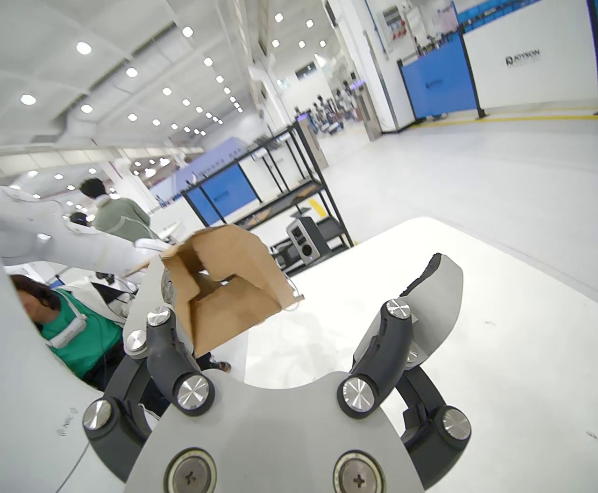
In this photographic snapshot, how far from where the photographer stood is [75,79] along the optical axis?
3.12 metres

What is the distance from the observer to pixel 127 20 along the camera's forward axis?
2781 millimetres

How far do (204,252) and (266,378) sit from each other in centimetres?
40.7

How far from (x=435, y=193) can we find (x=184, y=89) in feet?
17.90

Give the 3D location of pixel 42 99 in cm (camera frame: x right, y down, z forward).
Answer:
(-342.7, -221.0, 305.5)

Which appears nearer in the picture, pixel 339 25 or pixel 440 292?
pixel 440 292

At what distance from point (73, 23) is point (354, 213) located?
404.3 centimetres

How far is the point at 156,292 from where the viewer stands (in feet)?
0.33

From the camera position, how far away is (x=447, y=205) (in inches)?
68.02

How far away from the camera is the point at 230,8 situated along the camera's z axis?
348.8cm

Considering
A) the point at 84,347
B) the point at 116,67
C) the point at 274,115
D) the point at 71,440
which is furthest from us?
the point at 274,115

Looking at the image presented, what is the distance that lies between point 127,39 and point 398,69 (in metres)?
4.25

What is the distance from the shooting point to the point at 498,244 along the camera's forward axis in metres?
1.21

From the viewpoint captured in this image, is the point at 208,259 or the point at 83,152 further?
the point at 83,152

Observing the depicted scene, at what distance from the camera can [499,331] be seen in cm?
31.0

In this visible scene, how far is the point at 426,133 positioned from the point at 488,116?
83.8cm

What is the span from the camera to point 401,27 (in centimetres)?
321.3

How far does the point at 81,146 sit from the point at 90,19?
2595 millimetres

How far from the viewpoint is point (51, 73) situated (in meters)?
2.81

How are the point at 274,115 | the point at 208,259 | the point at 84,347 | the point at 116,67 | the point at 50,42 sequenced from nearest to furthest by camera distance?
1. the point at 208,259
2. the point at 84,347
3. the point at 50,42
4. the point at 116,67
5. the point at 274,115

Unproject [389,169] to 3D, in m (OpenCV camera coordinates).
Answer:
(1.510, -1.075, 2.961)

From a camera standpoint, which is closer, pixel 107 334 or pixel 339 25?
pixel 107 334

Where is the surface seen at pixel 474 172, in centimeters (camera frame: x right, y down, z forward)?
(180.4, -69.9, 188.5)
